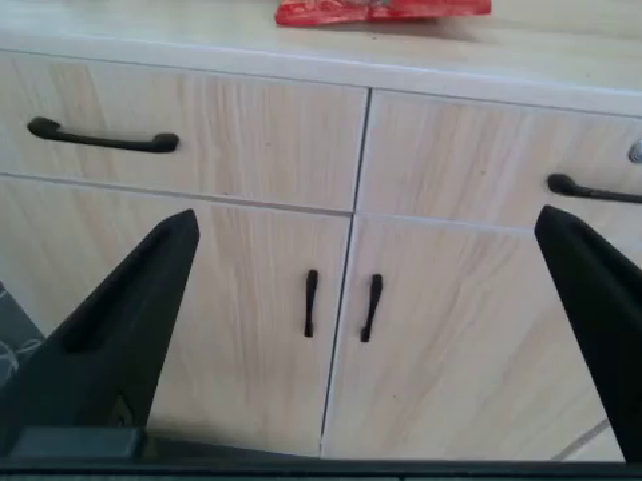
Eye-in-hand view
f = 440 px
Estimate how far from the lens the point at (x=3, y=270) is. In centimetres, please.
60.0
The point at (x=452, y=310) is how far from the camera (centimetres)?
55.6
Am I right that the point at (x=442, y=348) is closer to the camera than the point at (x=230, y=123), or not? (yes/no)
no
